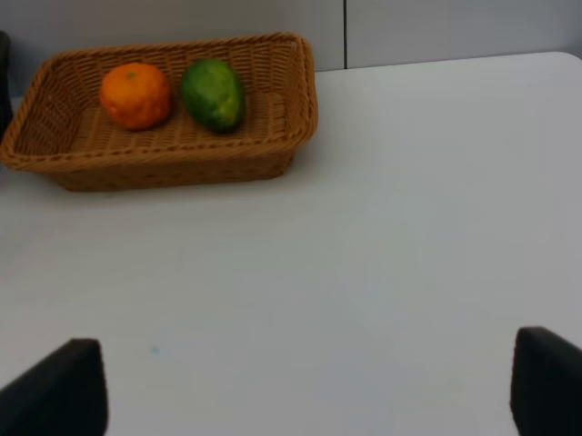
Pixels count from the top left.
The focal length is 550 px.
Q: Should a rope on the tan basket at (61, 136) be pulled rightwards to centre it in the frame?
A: yes
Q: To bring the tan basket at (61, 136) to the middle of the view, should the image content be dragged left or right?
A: right
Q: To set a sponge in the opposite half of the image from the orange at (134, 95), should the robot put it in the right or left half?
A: right
